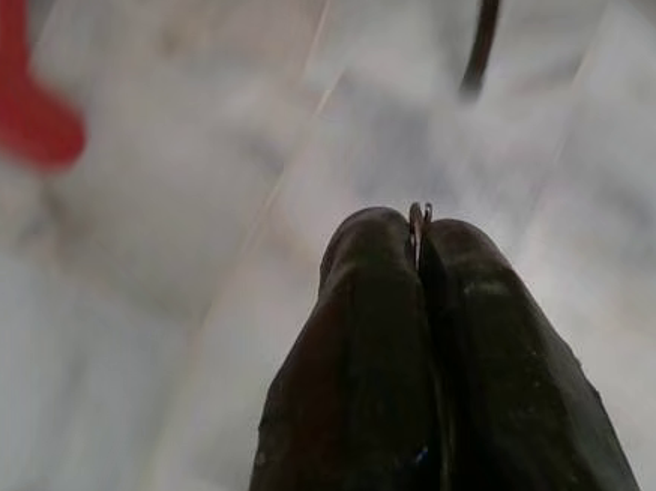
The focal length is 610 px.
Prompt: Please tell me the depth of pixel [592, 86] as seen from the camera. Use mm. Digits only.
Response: 697

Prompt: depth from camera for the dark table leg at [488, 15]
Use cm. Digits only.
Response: 58.7

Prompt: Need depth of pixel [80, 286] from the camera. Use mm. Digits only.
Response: 690

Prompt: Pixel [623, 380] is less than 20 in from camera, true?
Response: No.

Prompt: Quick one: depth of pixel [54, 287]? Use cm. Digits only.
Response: 69.1

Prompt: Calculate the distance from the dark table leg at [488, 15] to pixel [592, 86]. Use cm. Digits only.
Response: 19.6

